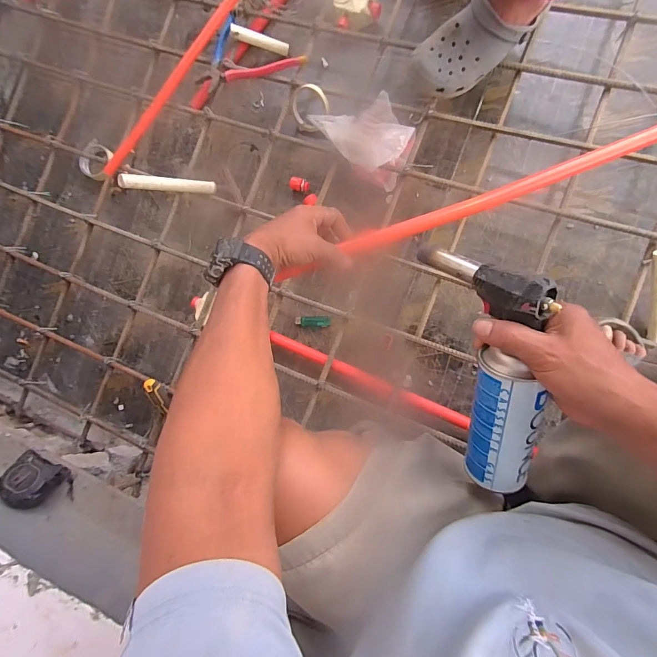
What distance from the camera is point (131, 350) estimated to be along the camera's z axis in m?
0.863

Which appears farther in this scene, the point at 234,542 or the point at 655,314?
the point at 655,314

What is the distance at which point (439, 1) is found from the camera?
83.2 cm

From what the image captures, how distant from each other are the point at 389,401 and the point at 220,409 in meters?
0.493

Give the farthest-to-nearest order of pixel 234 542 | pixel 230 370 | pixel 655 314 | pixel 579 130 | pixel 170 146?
1. pixel 170 146
2. pixel 579 130
3. pixel 655 314
4. pixel 230 370
5. pixel 234 542

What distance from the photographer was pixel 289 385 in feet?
2.630

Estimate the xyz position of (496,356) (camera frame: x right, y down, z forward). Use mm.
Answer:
(160, 27, 345)

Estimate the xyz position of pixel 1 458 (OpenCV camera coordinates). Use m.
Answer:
(-0.606, 0.241, 0.674)

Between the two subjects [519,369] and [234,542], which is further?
[519,369]

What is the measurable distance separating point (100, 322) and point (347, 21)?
36.05 inches

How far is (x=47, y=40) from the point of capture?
3.076 feet

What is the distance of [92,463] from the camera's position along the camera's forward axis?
77.3 centimetres

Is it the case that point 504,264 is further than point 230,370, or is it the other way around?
point 504,264

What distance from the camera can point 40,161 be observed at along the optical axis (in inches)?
38.77

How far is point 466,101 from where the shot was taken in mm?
796

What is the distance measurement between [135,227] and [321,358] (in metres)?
0.592

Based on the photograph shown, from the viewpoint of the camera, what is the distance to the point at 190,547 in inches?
8.49

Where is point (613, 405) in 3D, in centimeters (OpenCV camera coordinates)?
(21.6, 5.8, 27.5)

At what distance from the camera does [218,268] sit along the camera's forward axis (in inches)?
14.98

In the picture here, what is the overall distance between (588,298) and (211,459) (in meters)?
0.765

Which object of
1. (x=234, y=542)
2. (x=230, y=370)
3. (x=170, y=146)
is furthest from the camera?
(x=170, y=146)

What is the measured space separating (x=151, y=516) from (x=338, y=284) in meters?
0.634

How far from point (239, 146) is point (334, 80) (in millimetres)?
292
